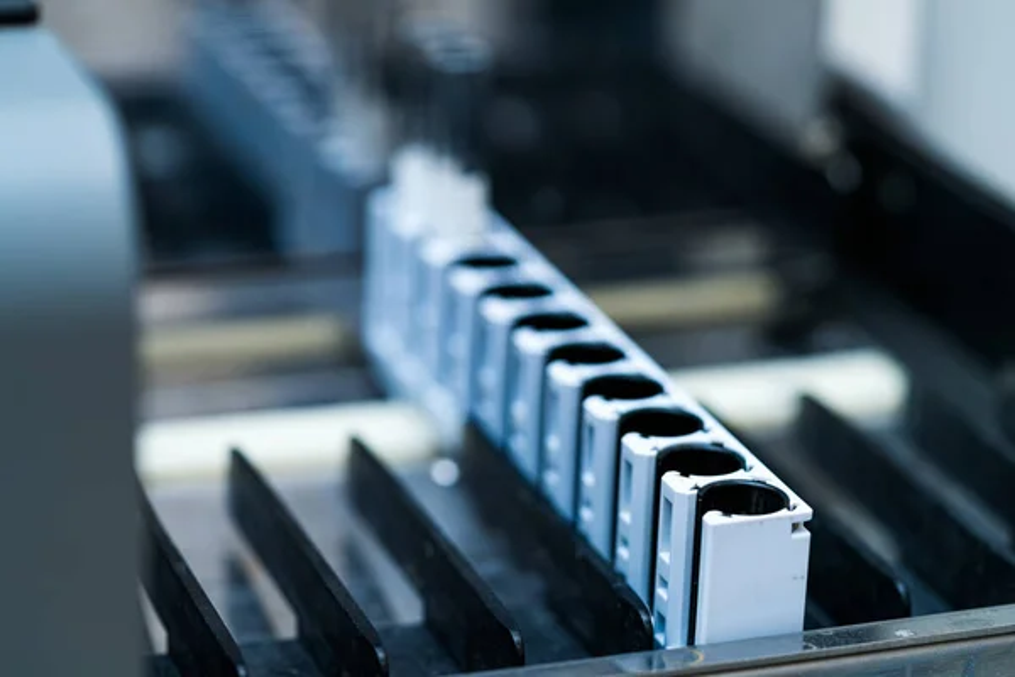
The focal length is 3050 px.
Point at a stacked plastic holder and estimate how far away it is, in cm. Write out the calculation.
Position in the image: (581, 418)
Endpoints: (367, 212), (801, 628)
Apparent span = sqrt((801 - 367)^2 + (628 - 212)^2) = 601 px
Actual span ≈ 13.5 cm
Depth = focal length * actual span / apparent span = 3050 * 13.5 / 601 = 68.5 cm
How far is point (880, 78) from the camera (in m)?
0.867
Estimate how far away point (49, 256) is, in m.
0.547
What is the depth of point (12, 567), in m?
0.548
